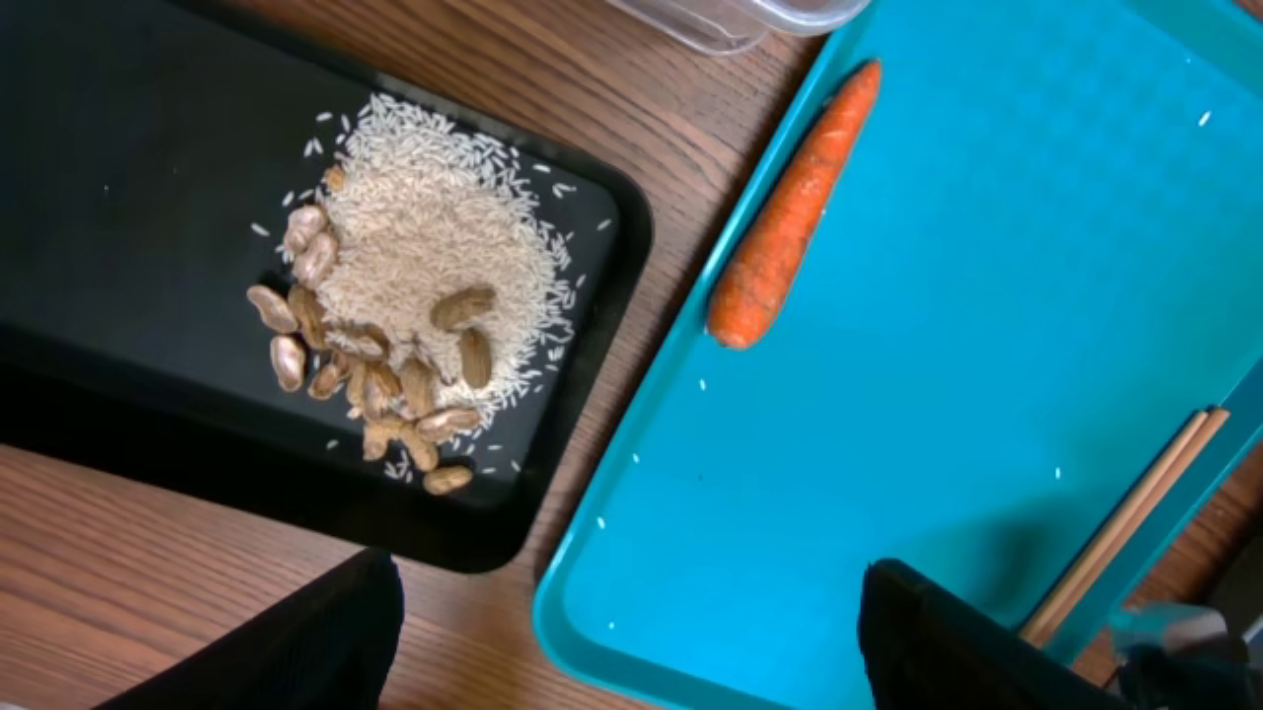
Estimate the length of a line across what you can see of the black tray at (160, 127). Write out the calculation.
Physical size ≈ 18.5 cm
Edge pixels: (218, 502), (344, 60)
Size in pixels = √((344 - 218)² + (502 - 60)²) = 460 px
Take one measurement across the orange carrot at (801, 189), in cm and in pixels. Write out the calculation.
Physical size ≈ 12.7 cm
Edge pixels: (724, 343), (865, 63)
Size in pixels = √((865 - 724)² + (343 - 63)²) = 313 px
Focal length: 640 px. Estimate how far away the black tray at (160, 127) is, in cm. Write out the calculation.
Depth = focal length × physical size / size in pixels = 640 × 18.5 / 460 = 25.7 cm
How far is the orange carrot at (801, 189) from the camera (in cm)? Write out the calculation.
Depth = focal length × physical size / size in pixels = 640 × 12.7 / 313 = 26.0 cm
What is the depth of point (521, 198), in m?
0.268
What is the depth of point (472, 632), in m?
0.341
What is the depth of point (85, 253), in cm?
26.2
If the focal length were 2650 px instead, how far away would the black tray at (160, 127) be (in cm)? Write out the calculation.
Depth = focal length × physical size / size in pixels = 2650 × 18.5 / 460 = 106.6 cm
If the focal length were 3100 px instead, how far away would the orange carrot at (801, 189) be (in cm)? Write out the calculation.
Depth = focal length × physical size / size in pixels = 3100 × 12.7 / 313 = 125.8 cm
